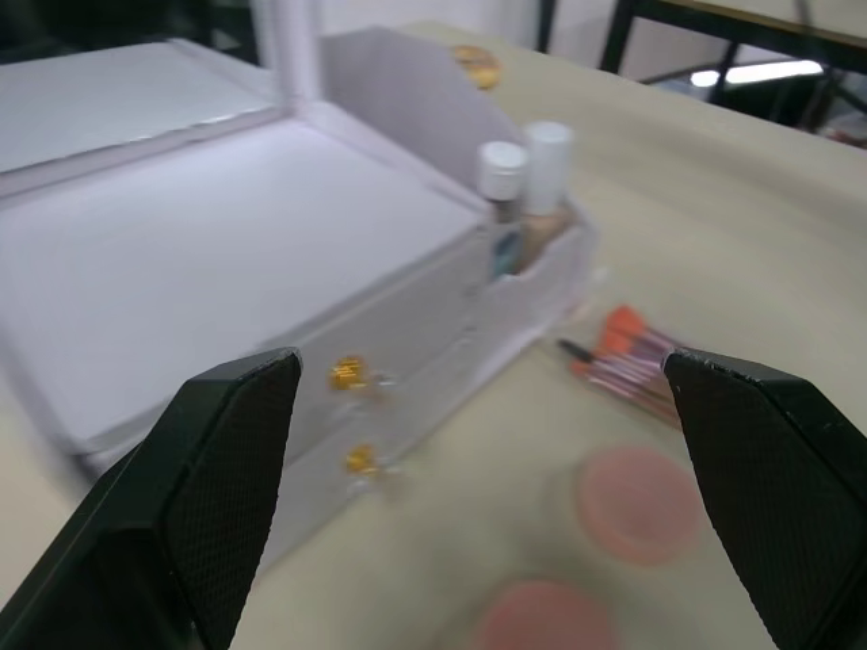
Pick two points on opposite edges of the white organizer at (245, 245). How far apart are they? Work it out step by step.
Real span ≈ 17.7 cm
Edges: (154, 139), (415, 442)
Apparent span = √((415 - 154)² + (442 - 139)²) = 400 px
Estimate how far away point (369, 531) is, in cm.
23.4
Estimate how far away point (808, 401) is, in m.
0.07
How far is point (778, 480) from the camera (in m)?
0.07
